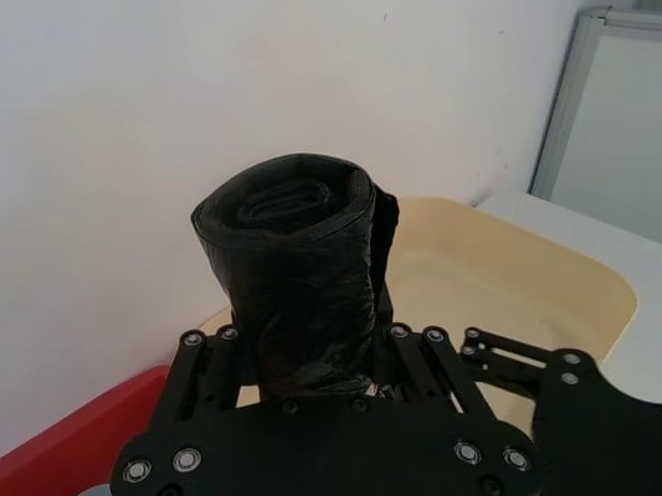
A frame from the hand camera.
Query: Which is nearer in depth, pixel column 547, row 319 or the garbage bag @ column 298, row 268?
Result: The closer one is the garbage bag @ column 298, row 268.
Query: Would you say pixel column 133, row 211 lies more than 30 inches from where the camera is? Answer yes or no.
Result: No
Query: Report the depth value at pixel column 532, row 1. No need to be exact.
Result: I'd say 24 inches.
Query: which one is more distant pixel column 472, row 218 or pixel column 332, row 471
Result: That would be pixel column 472, row 218.
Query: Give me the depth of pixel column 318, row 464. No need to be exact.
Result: Its depth is about 4 inches.
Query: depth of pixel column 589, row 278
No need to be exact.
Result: Maybe 19 inches.
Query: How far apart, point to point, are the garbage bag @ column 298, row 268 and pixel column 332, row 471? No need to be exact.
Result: 2 inches or so.
